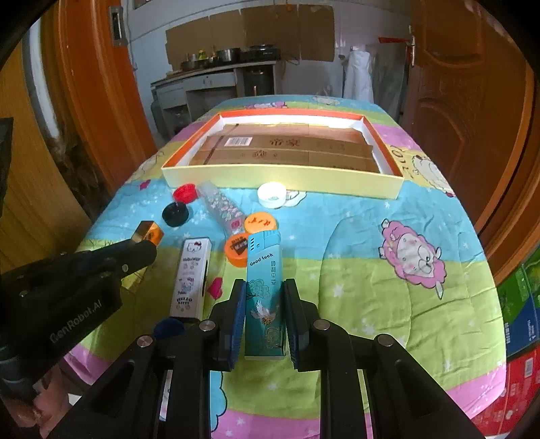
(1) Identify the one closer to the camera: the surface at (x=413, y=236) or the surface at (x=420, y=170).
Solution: The surface at (x=413, y=236)
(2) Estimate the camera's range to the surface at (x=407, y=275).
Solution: 15.0 cm
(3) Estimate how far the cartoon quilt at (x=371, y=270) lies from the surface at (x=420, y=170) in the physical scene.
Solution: 22.9 cm
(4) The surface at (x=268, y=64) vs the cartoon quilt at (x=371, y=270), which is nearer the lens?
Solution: The cartoon quilt at (x=371, y=270)
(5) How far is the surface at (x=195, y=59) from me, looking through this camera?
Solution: 154.4 cm
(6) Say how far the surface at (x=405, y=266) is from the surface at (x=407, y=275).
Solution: 0.9 cm
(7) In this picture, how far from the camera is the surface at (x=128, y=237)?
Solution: 20.5 cm
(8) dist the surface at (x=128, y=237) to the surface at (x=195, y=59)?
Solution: 233.5 cm
